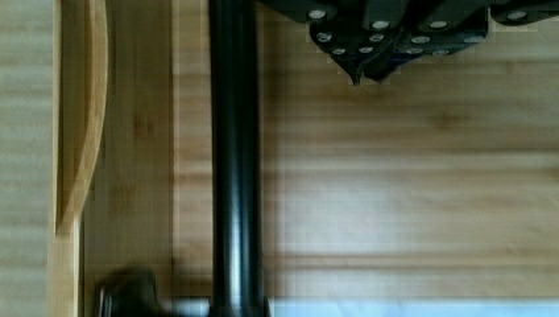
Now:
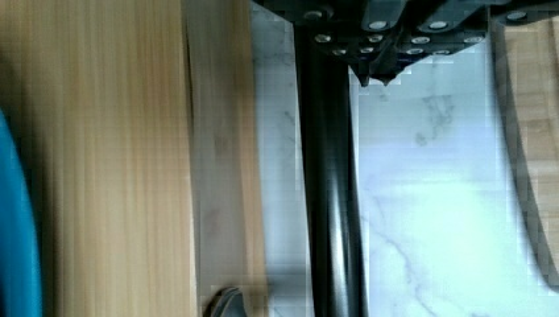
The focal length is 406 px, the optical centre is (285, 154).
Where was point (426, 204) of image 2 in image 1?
out of view
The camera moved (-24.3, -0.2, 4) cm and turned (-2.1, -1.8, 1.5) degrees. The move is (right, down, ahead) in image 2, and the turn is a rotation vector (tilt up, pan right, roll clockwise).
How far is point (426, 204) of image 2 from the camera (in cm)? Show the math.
Same point in image 1: out of view, so can't triangulate
Estimated depth ≈ 21.0 cm
